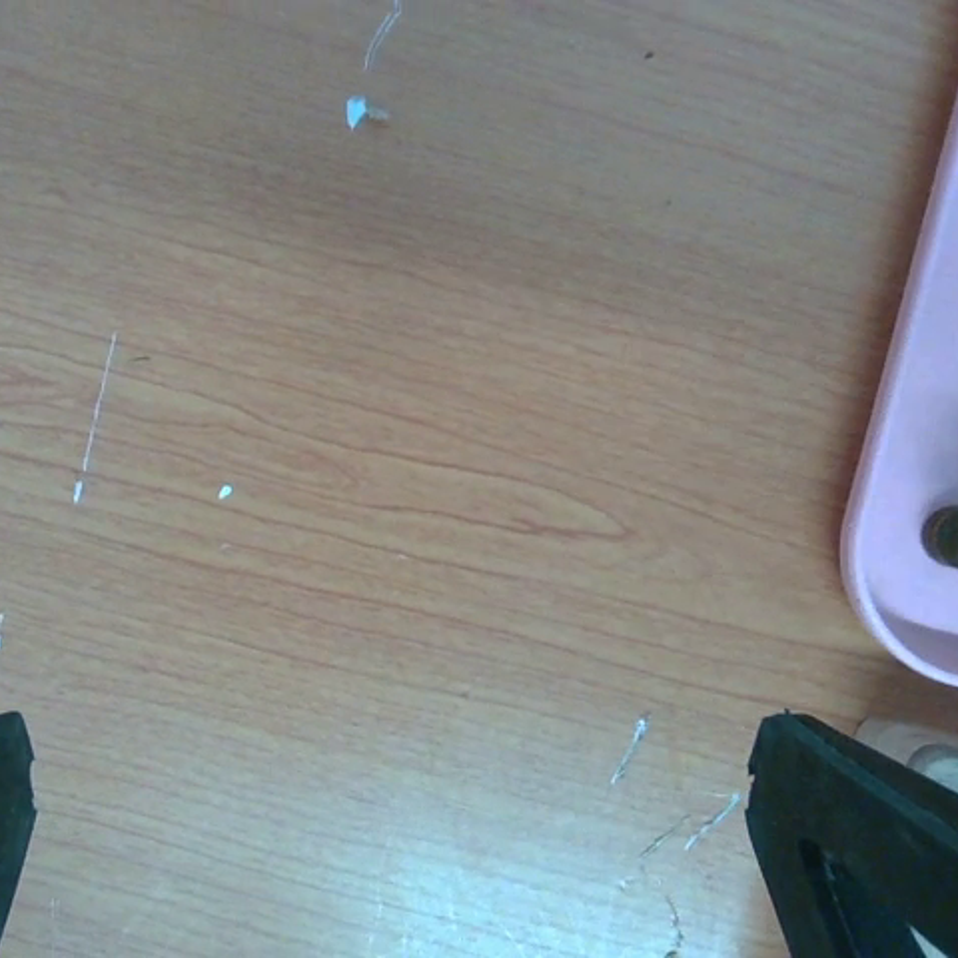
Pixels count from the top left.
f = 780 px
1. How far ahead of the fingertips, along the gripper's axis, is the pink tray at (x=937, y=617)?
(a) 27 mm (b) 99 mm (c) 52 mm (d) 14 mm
b
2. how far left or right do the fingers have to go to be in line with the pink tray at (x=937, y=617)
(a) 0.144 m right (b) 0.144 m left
a
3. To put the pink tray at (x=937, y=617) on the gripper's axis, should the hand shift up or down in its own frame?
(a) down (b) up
a
